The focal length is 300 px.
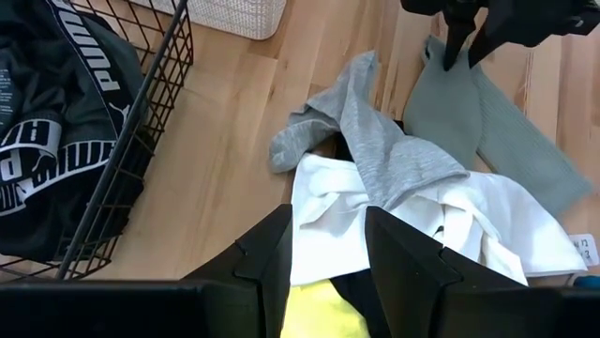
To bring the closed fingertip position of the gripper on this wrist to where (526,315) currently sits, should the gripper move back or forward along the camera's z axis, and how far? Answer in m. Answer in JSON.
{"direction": "back", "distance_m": 0.070}

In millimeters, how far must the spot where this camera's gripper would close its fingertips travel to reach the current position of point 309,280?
162

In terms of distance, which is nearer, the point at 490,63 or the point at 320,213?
the point at 320,213

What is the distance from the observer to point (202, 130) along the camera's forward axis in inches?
13.34

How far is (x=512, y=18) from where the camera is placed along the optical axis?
0.251 meters

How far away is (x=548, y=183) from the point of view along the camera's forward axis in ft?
1.159

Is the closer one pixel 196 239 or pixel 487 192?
pixel 487 192

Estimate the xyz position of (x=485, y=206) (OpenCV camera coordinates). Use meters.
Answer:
(0.151, 0.029, 0.249)

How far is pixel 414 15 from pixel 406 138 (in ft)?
0.690

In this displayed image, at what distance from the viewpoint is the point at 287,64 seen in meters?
0.364

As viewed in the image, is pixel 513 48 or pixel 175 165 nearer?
pixel 175 165

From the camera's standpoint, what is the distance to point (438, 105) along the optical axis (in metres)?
0.363

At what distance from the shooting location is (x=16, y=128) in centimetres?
22.0

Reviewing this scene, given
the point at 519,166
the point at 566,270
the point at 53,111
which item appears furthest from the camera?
the point at 519,166

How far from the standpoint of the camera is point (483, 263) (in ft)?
0.793

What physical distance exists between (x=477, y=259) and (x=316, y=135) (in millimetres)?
178

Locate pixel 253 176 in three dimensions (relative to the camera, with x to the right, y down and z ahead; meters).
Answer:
(-0.053, 0.005, 0.333)

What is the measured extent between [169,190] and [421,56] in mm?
340

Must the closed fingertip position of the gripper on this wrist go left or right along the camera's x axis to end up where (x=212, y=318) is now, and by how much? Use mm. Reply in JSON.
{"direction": "left", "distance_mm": 21}

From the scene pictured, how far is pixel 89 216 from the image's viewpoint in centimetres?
19.6

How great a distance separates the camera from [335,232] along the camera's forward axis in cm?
26.3

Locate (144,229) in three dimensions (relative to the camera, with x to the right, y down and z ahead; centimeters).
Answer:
(-16.3, 6.0, 31.3)

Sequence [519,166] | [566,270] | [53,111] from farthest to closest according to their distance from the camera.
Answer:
[519,166] → [566,270] → [53,111]

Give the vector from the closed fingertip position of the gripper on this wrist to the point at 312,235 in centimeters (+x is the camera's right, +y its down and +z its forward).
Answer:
(-0.1, 3.7, 15.8)

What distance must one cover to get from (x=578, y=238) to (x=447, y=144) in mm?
184

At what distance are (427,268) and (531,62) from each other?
1.496 ft

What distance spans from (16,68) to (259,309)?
0.895 ft
